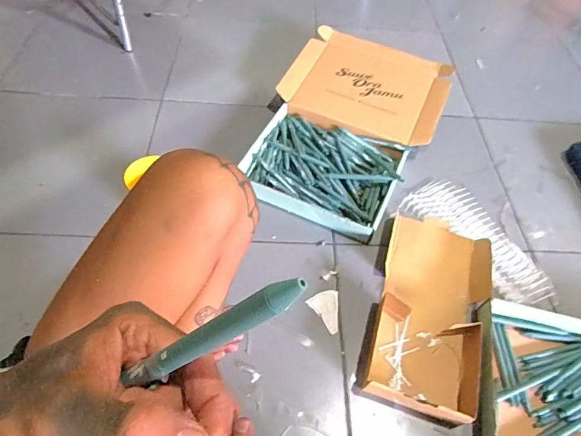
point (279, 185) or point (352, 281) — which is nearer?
point (352, 281)

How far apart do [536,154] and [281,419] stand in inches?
33.03

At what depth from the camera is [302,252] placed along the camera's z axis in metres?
0.750

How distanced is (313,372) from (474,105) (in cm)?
78.9

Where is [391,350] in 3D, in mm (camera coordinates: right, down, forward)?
(166, 220, 644)

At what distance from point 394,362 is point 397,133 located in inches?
19.08

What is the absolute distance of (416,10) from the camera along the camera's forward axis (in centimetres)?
124.0

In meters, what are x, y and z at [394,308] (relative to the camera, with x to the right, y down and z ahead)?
(0.179, 0.157, 0.673)

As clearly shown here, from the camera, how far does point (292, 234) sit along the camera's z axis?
76.5 cm

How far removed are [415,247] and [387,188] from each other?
0.131 m

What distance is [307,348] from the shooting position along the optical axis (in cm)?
64.2

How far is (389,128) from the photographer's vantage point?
0.872 metres

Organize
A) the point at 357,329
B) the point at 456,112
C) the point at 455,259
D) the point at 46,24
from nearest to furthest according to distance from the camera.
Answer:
the point at 357,329 → the point at 455,259 → the point at 456,112 → the point at 46,24

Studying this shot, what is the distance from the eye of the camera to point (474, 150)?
0.912 metres

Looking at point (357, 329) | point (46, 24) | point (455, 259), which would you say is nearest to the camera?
point (357, 329)

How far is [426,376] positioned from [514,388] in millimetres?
130

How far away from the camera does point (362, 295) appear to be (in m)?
0.706

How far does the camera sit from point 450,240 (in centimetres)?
77.6

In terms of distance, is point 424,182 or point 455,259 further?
point 424,182

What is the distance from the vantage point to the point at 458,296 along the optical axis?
2.328 feet

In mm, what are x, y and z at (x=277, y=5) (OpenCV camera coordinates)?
(-41, -672, 1231)

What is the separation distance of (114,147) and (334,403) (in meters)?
0.666

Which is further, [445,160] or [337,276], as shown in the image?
[445,160]
